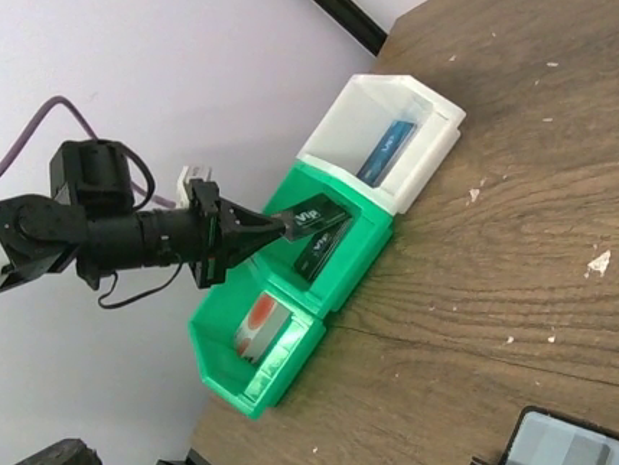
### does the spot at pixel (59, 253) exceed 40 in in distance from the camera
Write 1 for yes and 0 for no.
0

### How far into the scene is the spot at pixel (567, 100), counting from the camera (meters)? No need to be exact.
0.46 m.

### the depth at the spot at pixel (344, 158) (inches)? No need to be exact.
27 in.

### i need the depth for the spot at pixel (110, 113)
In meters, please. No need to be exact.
0.76 m.

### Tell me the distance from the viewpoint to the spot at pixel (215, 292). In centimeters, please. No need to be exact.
68 cm.

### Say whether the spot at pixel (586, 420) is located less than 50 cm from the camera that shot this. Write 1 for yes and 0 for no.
1

